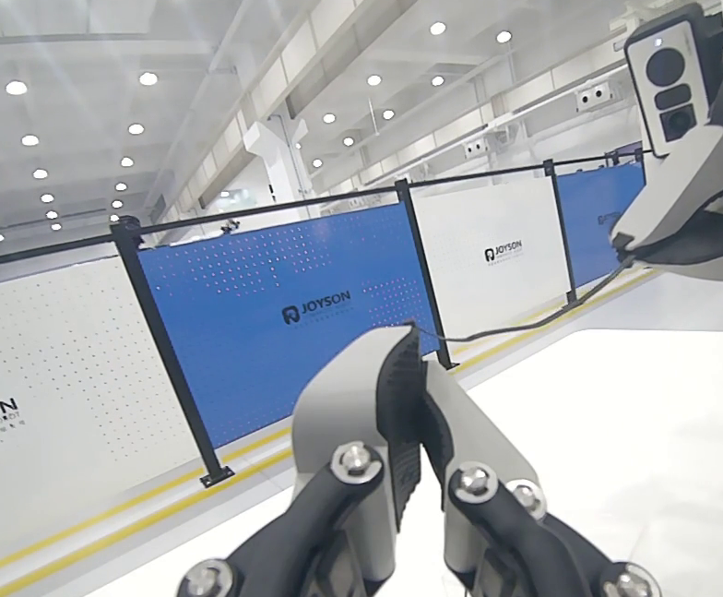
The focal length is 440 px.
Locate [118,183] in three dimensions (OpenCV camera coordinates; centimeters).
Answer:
(-347.1, -163.0, 688.1)

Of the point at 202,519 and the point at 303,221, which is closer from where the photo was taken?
the point at 202,519

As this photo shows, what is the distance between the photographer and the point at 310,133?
6712mm

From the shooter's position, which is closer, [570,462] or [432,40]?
[570,462]

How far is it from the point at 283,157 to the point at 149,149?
189.3cm

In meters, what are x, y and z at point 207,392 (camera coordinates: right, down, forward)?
(-0.711, 0.434, 2.067)

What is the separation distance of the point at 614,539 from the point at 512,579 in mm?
282

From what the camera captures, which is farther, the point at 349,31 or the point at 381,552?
the point at 349,31

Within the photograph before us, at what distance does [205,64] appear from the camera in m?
5.434

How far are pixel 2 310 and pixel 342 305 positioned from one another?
1414 mm

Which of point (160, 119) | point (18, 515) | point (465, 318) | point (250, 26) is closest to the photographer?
point (18, 515)

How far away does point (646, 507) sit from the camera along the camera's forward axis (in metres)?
0.292

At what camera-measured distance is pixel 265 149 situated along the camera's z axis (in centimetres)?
598.9

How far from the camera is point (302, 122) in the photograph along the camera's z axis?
6.382m

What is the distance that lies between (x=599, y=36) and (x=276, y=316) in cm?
518.1

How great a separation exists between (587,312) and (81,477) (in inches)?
122.05

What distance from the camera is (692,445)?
348mm

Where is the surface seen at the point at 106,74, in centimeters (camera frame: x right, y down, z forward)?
(-263.2, -230.0, 505.6)

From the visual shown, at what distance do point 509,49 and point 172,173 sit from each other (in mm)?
4945

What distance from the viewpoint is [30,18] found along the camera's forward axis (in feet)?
13.708

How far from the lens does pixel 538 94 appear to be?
18.650 ft

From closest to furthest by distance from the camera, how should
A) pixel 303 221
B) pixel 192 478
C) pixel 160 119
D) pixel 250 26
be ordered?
pixel 192 478 → pixel 303 221 → pixel 250 26 → pixel 160 119

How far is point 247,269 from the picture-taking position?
2.201m
